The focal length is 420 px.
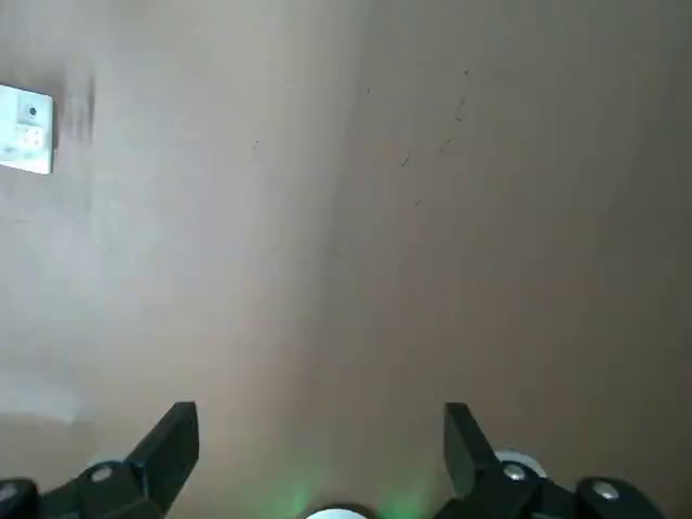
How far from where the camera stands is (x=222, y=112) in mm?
536

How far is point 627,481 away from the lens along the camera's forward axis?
658 millimetres

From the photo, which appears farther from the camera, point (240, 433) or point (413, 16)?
point (240, 433)

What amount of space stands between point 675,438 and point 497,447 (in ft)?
0.88

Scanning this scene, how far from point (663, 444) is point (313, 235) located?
2.051 feet

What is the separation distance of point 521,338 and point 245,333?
1.310 ft

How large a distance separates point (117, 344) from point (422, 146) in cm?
52.0

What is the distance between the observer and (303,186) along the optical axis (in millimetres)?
556

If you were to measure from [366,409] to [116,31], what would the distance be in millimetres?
610

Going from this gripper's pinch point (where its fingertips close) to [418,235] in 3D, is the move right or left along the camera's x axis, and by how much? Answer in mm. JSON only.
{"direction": "right", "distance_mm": 106}

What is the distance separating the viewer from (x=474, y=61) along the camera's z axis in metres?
0.52

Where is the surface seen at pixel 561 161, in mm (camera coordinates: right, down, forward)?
(279, -130, 543)

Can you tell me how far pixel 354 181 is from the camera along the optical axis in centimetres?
55.3

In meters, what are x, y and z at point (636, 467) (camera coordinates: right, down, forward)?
(0.453, 0.323, 0.651)

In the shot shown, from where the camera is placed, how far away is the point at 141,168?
55.3cm

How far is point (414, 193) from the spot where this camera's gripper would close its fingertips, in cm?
43.7

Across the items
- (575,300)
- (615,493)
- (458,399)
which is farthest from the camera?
(458,399)

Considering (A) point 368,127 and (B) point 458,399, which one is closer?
(A) point 368,127

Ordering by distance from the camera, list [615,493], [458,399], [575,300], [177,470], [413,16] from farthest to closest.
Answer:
[458,399] → [575,300] → [413,16] → [177,470] → [615,493]

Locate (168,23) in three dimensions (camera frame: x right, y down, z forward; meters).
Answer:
(-0.221, -0.294, 0.511)

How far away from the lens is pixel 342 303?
0.59m

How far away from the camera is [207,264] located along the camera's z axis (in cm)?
58.4

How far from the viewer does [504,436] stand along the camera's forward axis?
64.1 centimetres

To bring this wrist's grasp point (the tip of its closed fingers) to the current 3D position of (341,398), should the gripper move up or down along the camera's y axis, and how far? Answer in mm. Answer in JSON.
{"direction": "down", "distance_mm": 152}

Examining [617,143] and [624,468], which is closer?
[617,143]

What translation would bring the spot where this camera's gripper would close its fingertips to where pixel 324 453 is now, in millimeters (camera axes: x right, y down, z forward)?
(-27, 247, 499)

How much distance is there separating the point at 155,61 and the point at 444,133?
377 mm
